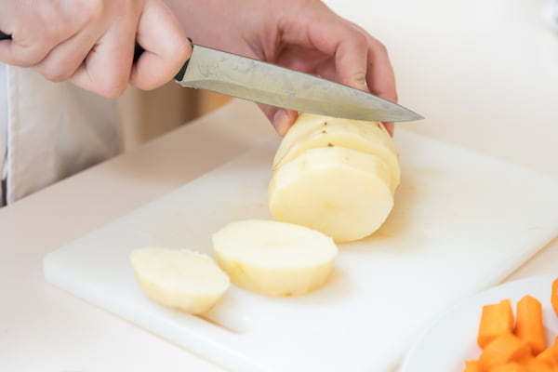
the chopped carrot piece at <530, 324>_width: 1.3 centimetres
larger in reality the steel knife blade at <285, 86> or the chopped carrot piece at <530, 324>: the steel knife blade
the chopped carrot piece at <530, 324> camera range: 57.6 centimetres
